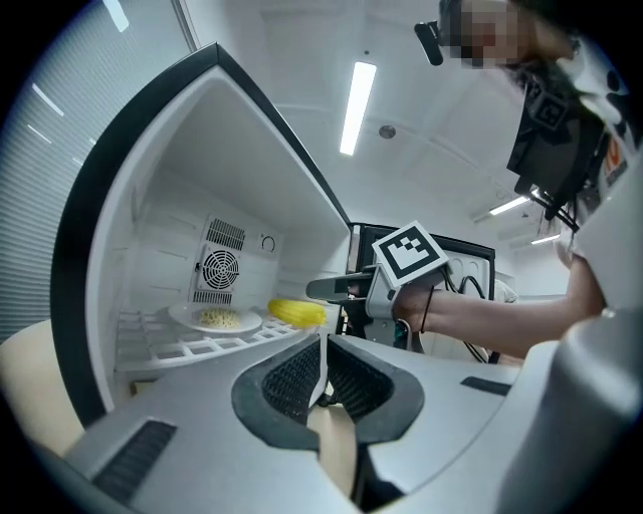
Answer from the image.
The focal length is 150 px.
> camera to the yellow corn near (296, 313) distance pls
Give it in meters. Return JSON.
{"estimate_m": 0.286}
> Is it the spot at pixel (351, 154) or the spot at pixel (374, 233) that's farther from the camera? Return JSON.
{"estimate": "spot at pixel (351, 154)"}
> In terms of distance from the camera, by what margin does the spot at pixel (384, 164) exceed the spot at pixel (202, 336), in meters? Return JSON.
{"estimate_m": 2.520}
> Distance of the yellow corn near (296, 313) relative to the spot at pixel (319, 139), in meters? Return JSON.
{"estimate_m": 3.126}
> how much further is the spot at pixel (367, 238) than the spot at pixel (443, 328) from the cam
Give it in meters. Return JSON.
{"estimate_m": 0.219}
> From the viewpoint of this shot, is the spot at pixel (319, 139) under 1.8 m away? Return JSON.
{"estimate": false}
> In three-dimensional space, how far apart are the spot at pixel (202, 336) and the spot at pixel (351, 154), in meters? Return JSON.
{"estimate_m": 2.414}
